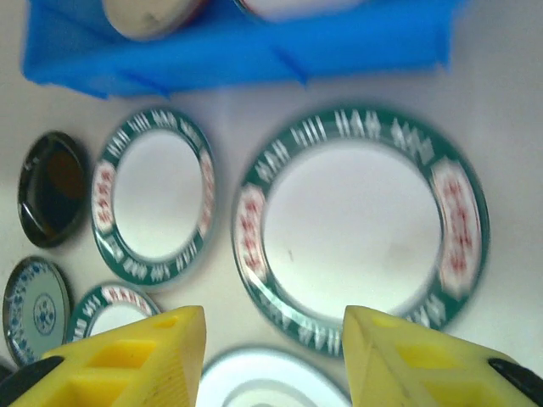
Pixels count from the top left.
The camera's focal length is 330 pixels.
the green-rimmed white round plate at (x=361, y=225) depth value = 0.24 m
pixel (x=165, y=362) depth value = 0.06 m
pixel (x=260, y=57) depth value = 0.22 m
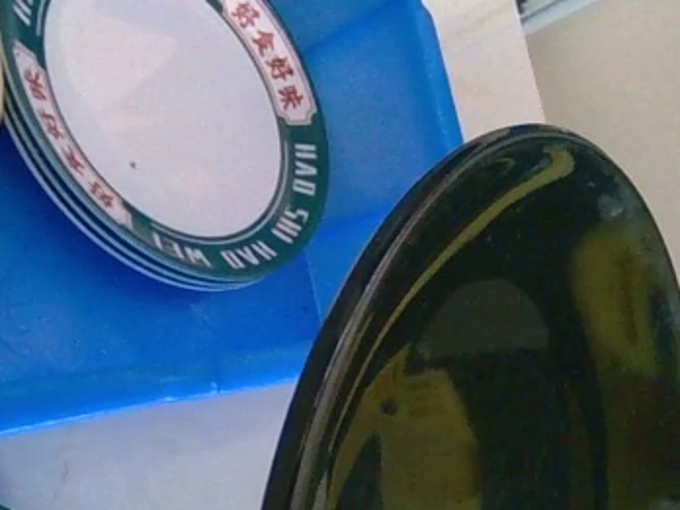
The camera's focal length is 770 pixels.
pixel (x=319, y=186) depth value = 0.39 m
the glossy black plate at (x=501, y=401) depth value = 0.17 m
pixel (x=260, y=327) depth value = 0.37 m
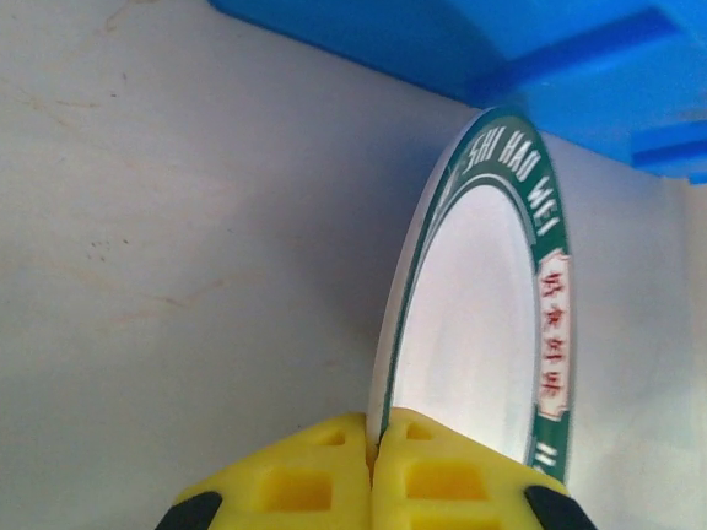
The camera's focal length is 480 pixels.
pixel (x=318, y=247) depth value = 0.14 m
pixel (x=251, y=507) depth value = 0.06 m
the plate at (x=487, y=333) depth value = 0.19 m
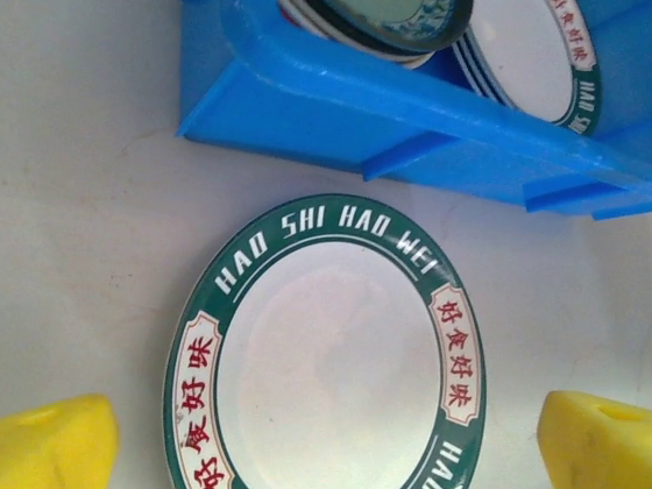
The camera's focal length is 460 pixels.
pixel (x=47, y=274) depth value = 0.16 m
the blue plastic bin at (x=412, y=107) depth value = 0.15 m
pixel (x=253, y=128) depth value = 0.18 m
